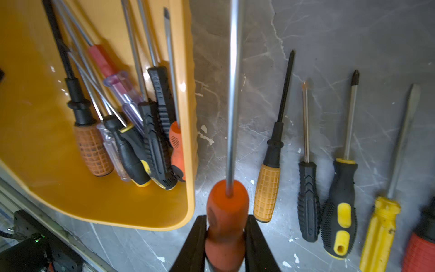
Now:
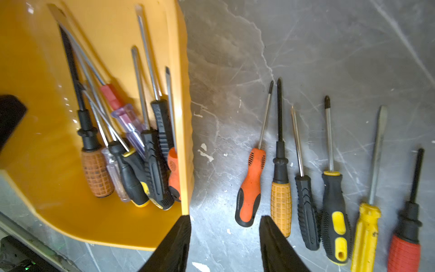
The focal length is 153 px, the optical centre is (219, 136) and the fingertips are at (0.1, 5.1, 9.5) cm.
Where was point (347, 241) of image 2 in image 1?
[350, 235]
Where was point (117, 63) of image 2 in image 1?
[108, 22]
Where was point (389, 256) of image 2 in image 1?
[405, 256]
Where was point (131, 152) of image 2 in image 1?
[129, 127]
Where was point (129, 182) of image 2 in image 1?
[129, 160]
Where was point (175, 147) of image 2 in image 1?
[178, 120]
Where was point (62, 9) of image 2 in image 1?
out of view
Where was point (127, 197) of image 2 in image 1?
[127, 177]
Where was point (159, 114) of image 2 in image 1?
[158, 83]
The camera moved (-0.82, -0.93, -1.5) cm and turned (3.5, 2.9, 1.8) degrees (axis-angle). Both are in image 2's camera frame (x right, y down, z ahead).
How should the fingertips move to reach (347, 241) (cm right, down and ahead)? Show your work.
Match in image 1: (350, 235)
Lens distortion: small
Corrected for the turn = (350, 235) rotated by (-3.5, -2.9, -1.8) degrees = (345, 240)
Disparity in x = 345 − 347 = -2 px, too small to triangulate
Estimated depth ≈ 14.5 cm
Right of the camera ≈ 12.1 cm
Down from the camera ≈ 9.3 cm
Offset = (right, down, depth) − fingertips = (12.1, 9.3, 14.5) − (0.1, 5.1, 9.5) = (12.0, 4.2, 5.0) cm
If I closed now, would that point be between the fingertips? no
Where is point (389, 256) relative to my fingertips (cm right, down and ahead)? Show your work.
Match in image 1: (405, 256)
Lens distortion: small
Corrected for the turn = (405, 256) rotated by (-3.5, -2.9, -1.8) degrees = (399, 258)
Disparity in x = 399 − 389 = 10 px
Pixels from centre = 399 − 219 = 180 px
Depth = (focal length × move right − pixels from centre × move ahead) / disparity = (153 × (-0.82) − 180 × (-1.5)) / 10 = (-125.46 − (-270)) / 10 = 144.54 / 10 = 14.5 cm
Right of the camera ≈ 16.2 cm
Down from the camera ≈ 10.7 cm
Offset = (right, down, depth) − fingertips = (16.2, 10.7, 14.5) − (0.1, 5.1, 9.5) = (16.1, 5.6, 5.0) cm
If I closed now, would that point be between the fingertips? no
